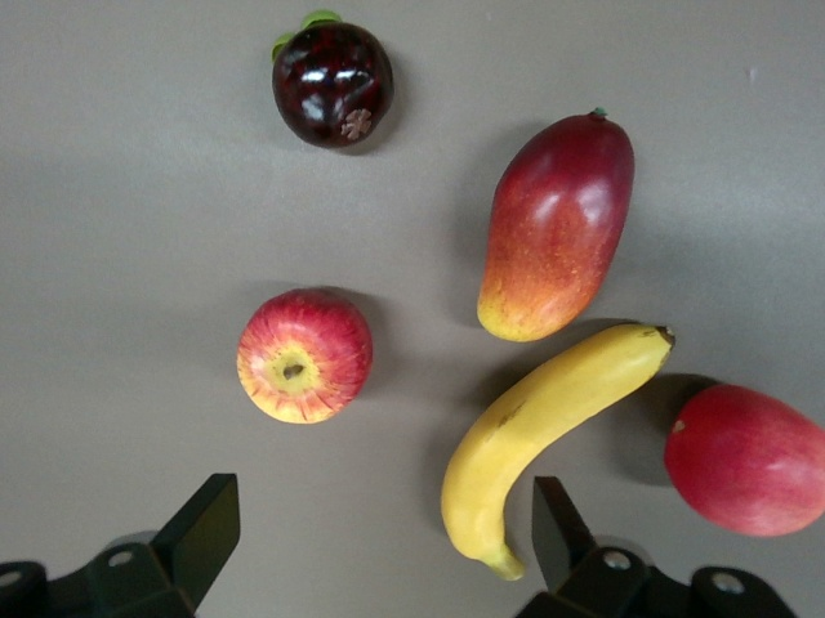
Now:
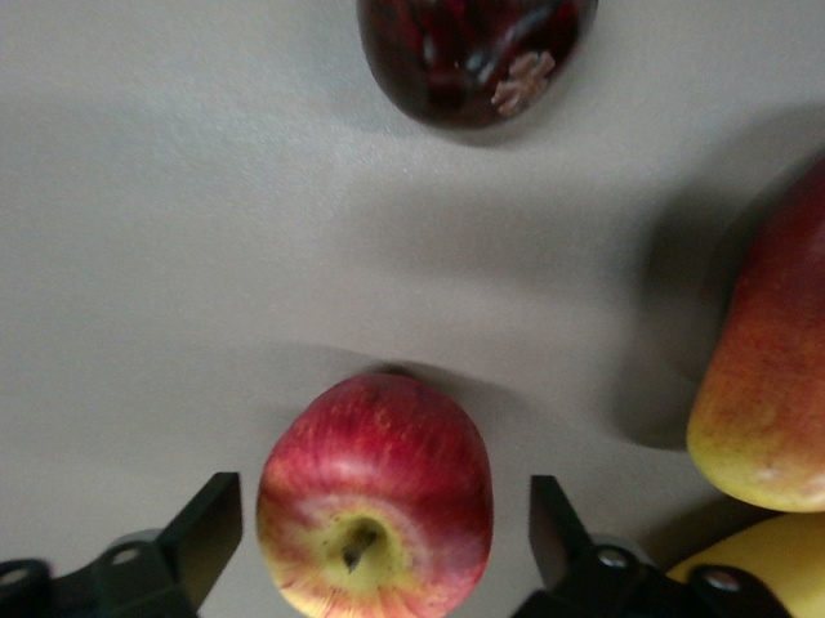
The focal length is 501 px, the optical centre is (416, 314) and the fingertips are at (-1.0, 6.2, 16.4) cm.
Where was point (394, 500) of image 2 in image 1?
[306, 336]
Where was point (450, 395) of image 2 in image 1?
[348, 299]
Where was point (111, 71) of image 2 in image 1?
[138, 122]
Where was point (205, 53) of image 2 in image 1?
[193, 109]
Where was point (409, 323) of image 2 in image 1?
[323, 263]
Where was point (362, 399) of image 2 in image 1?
[290, 294]
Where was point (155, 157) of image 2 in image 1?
[165, 172]
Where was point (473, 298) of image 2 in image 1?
[358, 244]
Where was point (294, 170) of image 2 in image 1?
[249, 175]
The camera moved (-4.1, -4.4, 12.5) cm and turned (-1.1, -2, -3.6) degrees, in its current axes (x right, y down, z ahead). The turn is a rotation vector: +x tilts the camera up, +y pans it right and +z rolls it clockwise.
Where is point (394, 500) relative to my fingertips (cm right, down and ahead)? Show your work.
Match in image 1: (306, 336)
Lens distortion: small
Without the rotation = (306, 336) rotated by (1.1, 2, 3.6) degrees = (323, 320)
Parallax in y = 320 − 500 = -180 px
Pixels from centre = 320 − 314 = 6 px
Depth = (focal length × move down − pixels from centre × move ahead) ÷ parallax = (501 × (-4.4) − 6 × 12.5) ÷ (-180) = (-2204.4 − 75) ÷ (-180) = -2279.4 ÷ (-180) = 12.7 cm
Right of the camera = (x − centre x) × depth ÷ focal length = (394 − 416) × 12.7 ÷ 501 = -0.6 cm
Down from the camera = (y − centre y) × depth ÷ focal length = (500 − 314) × 12.7 ÷ 501 = 4.7 cm
From the fingertips = (right, down, depth) − fingertips = (-0.6, 4.7, 12.7) − (-1.0, 6.2, 16.4) = (0.4, -1.5, -3.7) cm
Would the fingertips close on that exact spot? no
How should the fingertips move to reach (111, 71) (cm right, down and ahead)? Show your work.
Match in image 1: (138, 122)
Lens distortion: small
Without the rotation = (138, 122) rotated by (1.1, 2, 3.6) degrees = (171, 98)
Parallax in x = 171 − 111 = 60 px
Pixels from centre = 171 − 416 = -245 px
Depth = (focal length × move right − pixels from centre × move ahead) ÷ parallax = (501 × (-4.1) − (-245) × 12.5) ÷ 60 = (-2054.1 − (-3062.5)) ÷ 60 = 1008.4 ÷ 60 = 16.8 cm
Right of the camera ≈ -10.4 cm
Down from the camera ≈ -8.3 cm
From the fingertips = (right, down, depth) − fingertips = (-10.4, -8.3, 16.8) − (-1.0, 6.2, 16.4) = (-9.4, -14.5, 0.4) cm
Would the fingertips close on that exact spot? no
